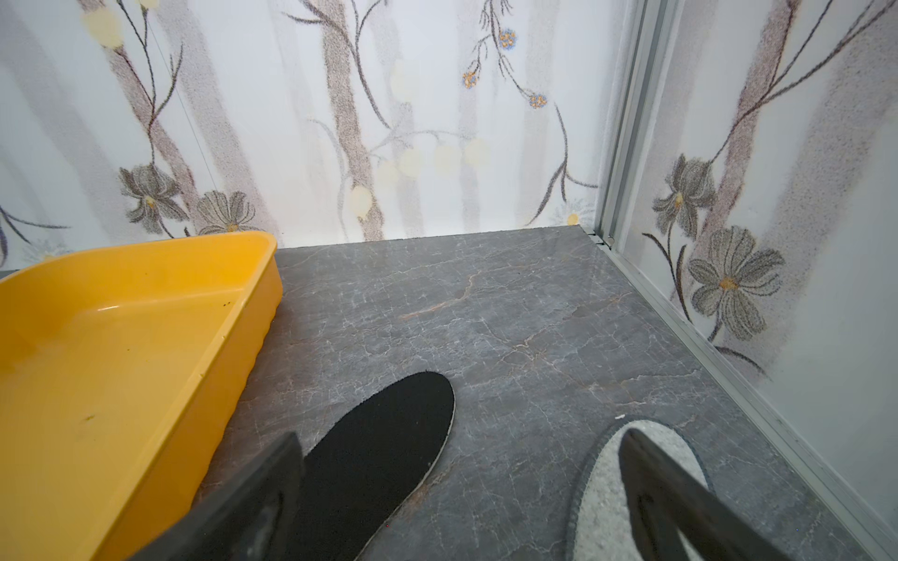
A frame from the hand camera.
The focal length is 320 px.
How far must I push the gripper forward so the fingertips line up with the black insole?
Options: 3.1 inches | 0.7 inches | 1.4 inches
Answer:
3.1 inches
How should I move — left/right, up/down — so the gripper aims at the black insole?
Options: left: 2.3 inches, then up: 4.6 inches | right: 2.3 inches, then up: 4.6 inches | left: 2.3 inches, then down: 4.6 inches | right: 2.3 inches, then down: 4.6 inches
Answer:
left: 2.3 inches, then down: 4.6 inches
